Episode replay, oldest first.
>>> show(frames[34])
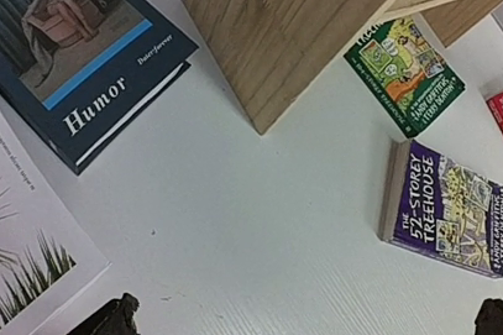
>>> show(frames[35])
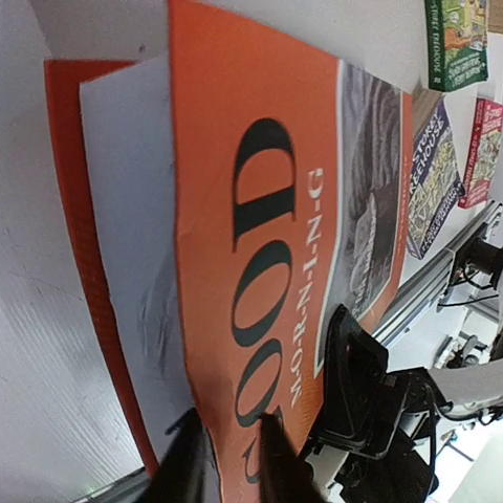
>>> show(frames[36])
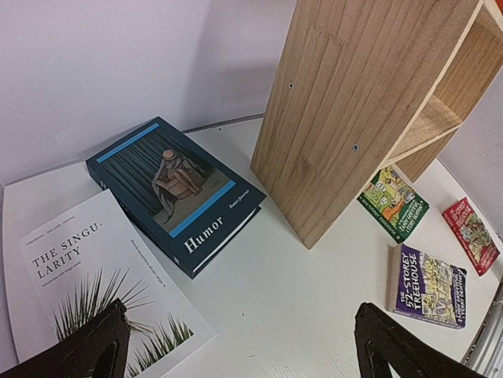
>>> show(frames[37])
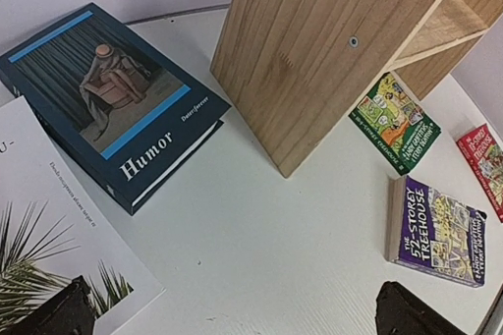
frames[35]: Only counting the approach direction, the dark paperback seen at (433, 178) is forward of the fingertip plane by thirty-two centimetres.
